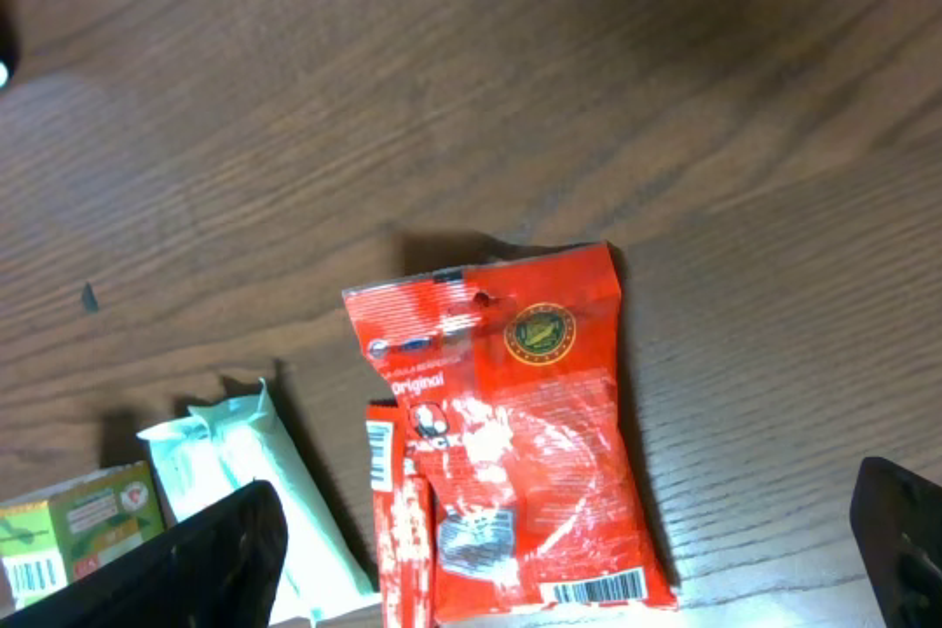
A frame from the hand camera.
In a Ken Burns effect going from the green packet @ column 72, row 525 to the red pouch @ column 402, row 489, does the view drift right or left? Right
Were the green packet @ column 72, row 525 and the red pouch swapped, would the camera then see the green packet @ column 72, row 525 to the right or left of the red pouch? Right
